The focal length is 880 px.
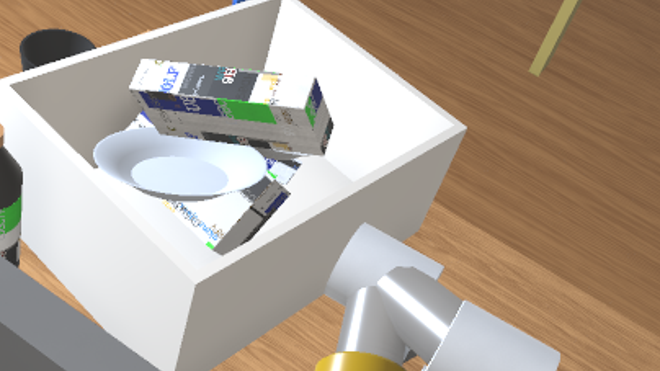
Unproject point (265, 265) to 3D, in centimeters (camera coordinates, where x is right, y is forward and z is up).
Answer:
(-5.9, 80.6, -7.3)

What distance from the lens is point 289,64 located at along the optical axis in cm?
112.5

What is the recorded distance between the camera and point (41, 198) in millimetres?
857

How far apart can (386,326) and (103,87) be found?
20.55 inches

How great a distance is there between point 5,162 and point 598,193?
7.657ft

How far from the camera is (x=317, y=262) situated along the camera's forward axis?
902mm

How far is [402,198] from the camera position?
0.974 m

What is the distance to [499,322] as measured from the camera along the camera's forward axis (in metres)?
0.499

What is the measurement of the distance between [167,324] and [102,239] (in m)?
0.101

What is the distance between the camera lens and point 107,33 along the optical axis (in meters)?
2.761

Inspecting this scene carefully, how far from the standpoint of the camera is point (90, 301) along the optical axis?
0.869 metres

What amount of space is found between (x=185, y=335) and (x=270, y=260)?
10.2cm

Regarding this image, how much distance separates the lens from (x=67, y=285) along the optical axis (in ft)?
2.922

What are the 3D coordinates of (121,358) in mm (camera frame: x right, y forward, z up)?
(-68, 288, -57)
